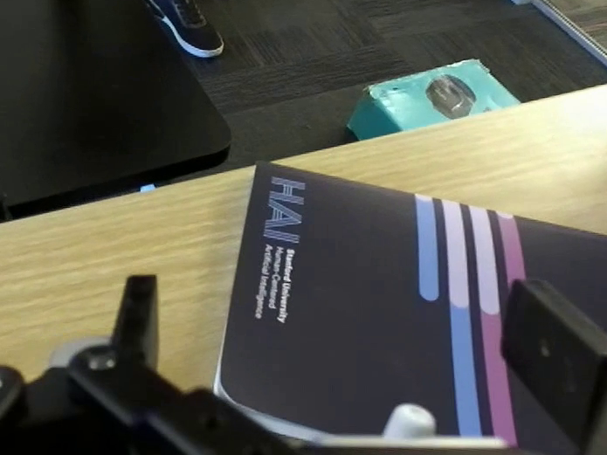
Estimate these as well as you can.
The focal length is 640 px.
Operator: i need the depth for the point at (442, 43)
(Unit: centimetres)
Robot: about 197.4 cm
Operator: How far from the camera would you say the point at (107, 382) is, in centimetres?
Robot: about 10.5 cm
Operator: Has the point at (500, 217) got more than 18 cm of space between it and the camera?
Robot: yes
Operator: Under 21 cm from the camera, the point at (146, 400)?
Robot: yes
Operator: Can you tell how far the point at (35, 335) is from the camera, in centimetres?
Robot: about 24.6 cm
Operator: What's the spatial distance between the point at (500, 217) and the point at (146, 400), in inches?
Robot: about 10.5 in
